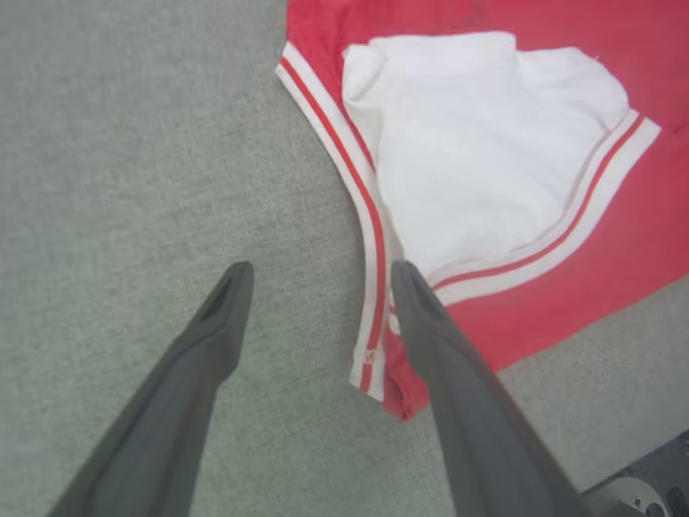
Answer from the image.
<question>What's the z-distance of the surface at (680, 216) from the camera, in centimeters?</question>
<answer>I'd say 17.0 centimeters.</answer>
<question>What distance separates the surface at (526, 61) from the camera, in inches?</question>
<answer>Roughly 6.6 inches from the viewpoint.</answer>
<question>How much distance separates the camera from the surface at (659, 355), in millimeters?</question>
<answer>I'd estimate 179 millimeters.</answer>
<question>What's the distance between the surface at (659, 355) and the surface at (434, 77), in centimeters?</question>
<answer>My estimate is 18.2 centimeters.</answer>
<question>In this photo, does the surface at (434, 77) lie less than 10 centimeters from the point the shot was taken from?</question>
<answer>No.</answer>
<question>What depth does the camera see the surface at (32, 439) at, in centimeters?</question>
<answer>Around 13.5 centimeters.</answer>
